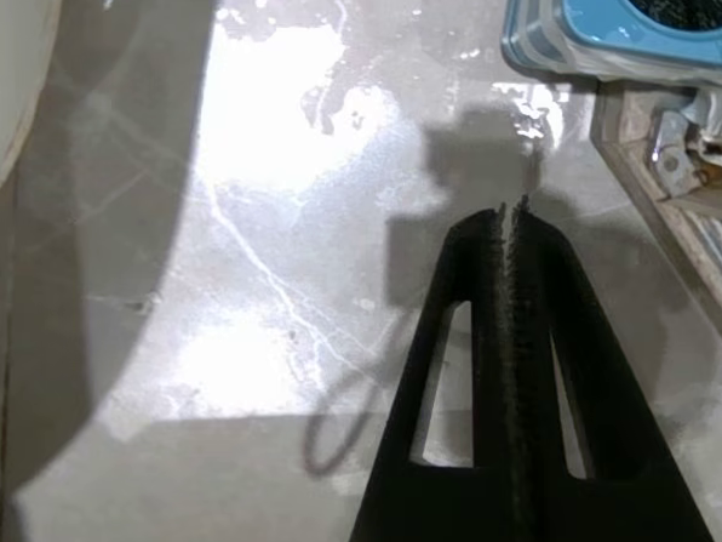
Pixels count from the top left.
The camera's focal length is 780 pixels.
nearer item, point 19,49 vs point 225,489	point 19,49
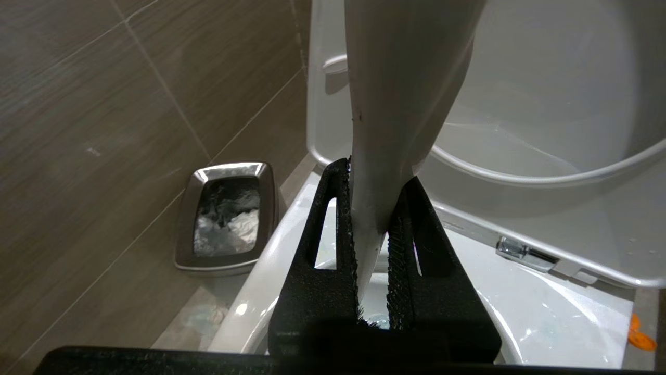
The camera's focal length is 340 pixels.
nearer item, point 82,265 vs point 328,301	point 328,301
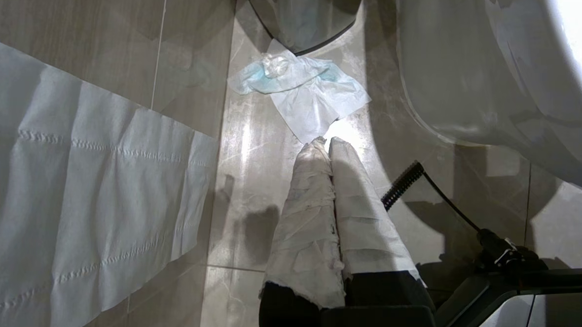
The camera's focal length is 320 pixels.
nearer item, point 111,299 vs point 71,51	point 111,299
